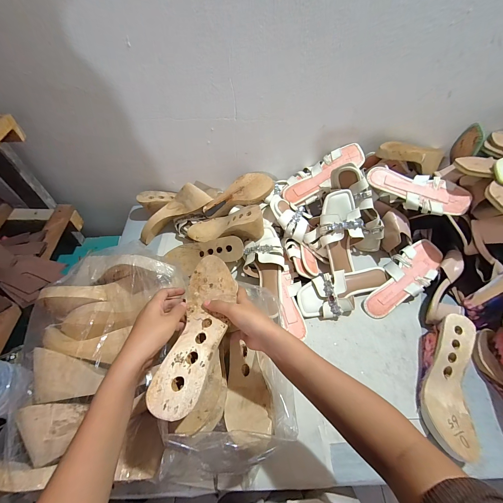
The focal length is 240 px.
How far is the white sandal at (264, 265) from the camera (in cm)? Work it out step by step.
Endpoints: (264, 220), (281, 310)
Actual span ≈ 22.9 cm
Span in pixels = sqrt((281 - 264)^2 + (310 - 220)^2) = 92 px
Depth = focal length * actual span / span in pixels = 240 * 22.9 / 92 = 59.7 cm
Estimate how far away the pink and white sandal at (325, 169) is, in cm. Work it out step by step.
Endpoints: (286, 201), (361, 148)
Actual span ≈ 25.3 cm
Span in pixels = sqrt((361 - 286)^2 + (201 - 148)^2) = 92 px
Depth = focal length * actual span / span in pixels = 240 * 25.3 / 92 = 66.0 cm
